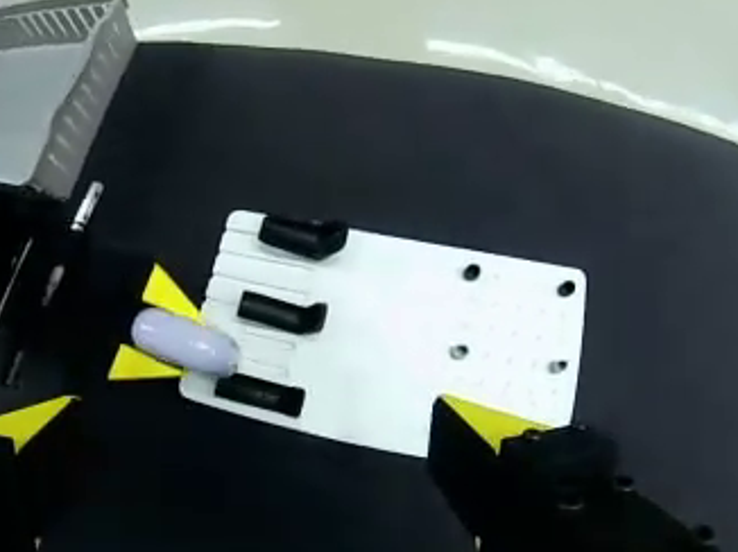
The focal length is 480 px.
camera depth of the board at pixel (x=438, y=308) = 14.0 in
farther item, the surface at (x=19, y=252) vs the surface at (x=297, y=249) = the surface at (x=297, y=249)
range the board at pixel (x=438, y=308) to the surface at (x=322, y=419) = 4.6 in
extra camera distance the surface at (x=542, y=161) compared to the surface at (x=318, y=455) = 2.7 in
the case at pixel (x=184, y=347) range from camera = 8.3 in
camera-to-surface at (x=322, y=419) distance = 13.2 in
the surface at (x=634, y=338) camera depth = 14.0 in
